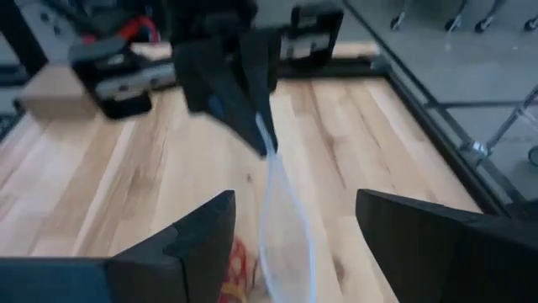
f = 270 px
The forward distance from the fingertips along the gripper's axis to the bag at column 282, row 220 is 0.209 m.
